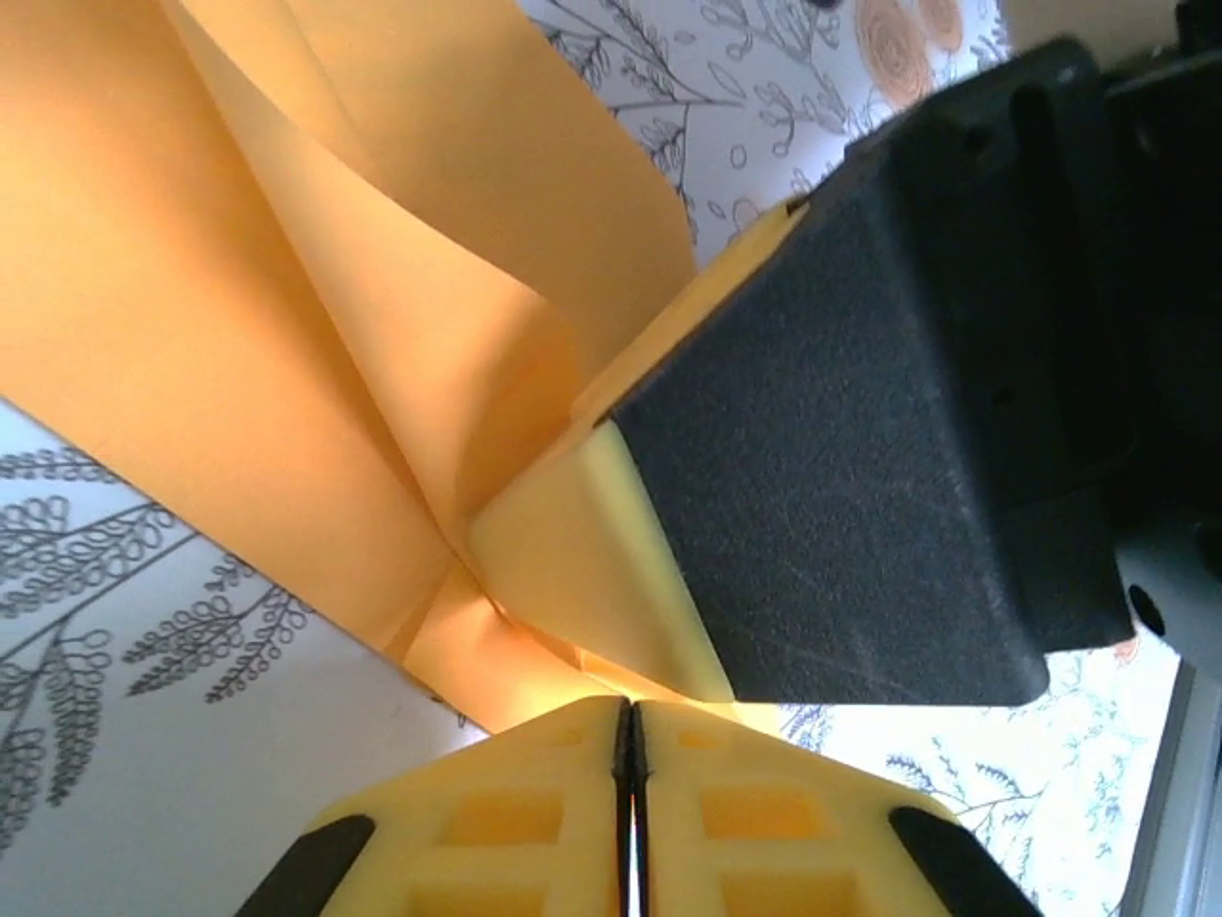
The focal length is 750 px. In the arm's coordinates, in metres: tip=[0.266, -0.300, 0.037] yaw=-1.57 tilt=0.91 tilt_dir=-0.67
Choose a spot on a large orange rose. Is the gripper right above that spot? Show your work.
Large orange rose: pixel (888, 37)
Going straight down, the gripper lands at: (536, 715)
Error right in the image ≈ 0.110 m
Error up in the image ≈ 0.174 m
Image right, in the arm's axes = (cos(yaw), sin(yaw)) = (cos(-1.57), sin(-1.57)) = (0.001, -1.000)
Image up, in the arm's axes = (-sin(yaw), cos(yaw)) = (1.000, 0.001)
Move = error right × image right + error up × image up = 0.110 × (0.001, -1.000) + 0.174 × (1.000, 0.001) = (0.174, -0.110) m
New position = tip + move = (0.266, -0.300) + (0.174, -0.110) = (0.440, -0.410) m
Length of the move = √(0.174² + (-0.110)²) = 0.206 m
Lined up (within 0.02 m)? 0.206 ≥ 0.02, so no
